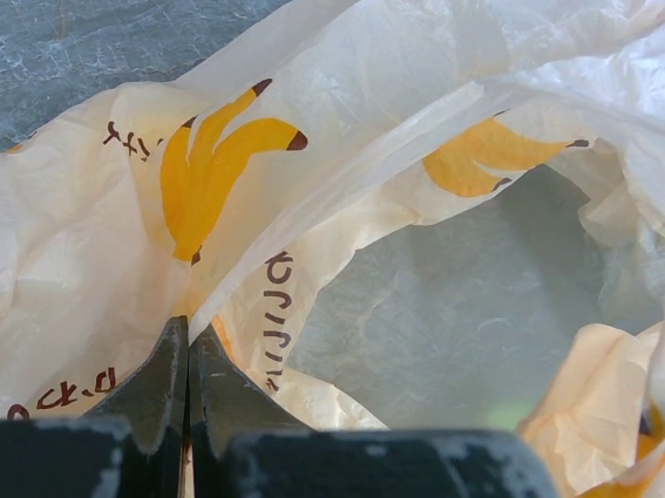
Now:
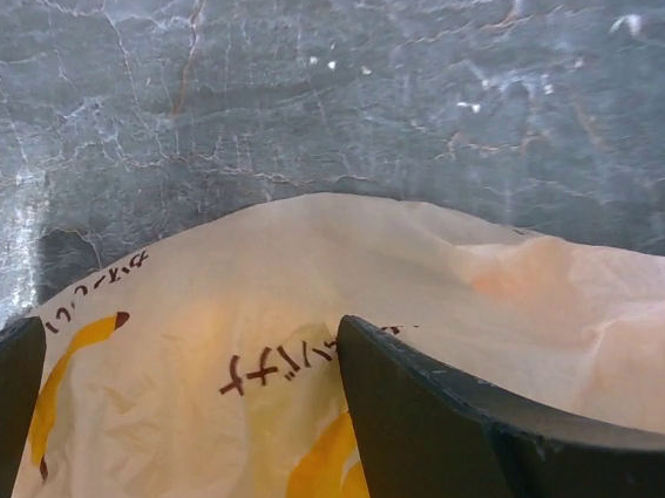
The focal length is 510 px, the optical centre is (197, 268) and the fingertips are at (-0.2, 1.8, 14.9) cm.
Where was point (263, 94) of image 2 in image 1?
[121, 14]
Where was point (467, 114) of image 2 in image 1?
[272, 2]
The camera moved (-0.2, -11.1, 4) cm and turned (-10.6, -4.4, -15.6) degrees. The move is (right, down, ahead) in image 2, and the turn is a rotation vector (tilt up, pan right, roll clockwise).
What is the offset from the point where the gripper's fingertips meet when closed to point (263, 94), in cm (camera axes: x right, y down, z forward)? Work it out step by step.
In image 1: (121, 14)
Lens distortion: small
Without the rotation = (121, 14) rotated by (10.6, 4.4, 15.6) degrees = (247, -123)
Parallax in y = -123 - 94 = -217 px
Pixels from centre = -123 - 268 = -391 px
Depth = (focal length * move down - pixels from centre * move ahead) / parallax = (510 * (-11.1) - (-391) * 4) / (-217) = (-5661 - (-1564)) / (-217) = -4097 / (-217) = 18.9 cm
Right of the camera = (x - centre x) * depth / focal length = (263 - 197) * 18.9 / 510 = 2.4 cm
Down from the camera = (y - centre y) * depth / focal length = (94 - 268) * 18.9 / 510 = -6.4 cm
From the fingertips = (right, down, depth) - fingertips = (2.4, -6.4, 18.9) - (-0.2, 1.8, 14.9) = (2.6, -8.2, 4.0) cm
Between the fingers? no
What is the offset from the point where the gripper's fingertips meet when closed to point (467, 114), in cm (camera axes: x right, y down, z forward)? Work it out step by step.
In image 1: (272, 2)
Lens distortion: small
Without the rotation = (272, 2) rotated by (10.6, 4.4, 15.6) degrees = (417, -97)
Parallax in y = -97 - 114 = -211 px
Pixels from centre = -97 - 268 = -365 px
Depth = (focal length * move down - pixels from centre * move ahead) / parallax = (510 * (-11.1) - (-365) * 4) / (-211) = (-5661 - (-1460)) / (-211) = -4201 / (-211) = 19.9 cm
Right of the camera ≈ 10.7 cm
Down from the camera ≈ -6.1 cm
From the fingertips = (right, down, depth) - fingertips = (10.7, -6.1, 19.9) - (-0.2, 1.8, 14.9) = (10.9, -7.9, 5.0) cm
Between the fingers? no
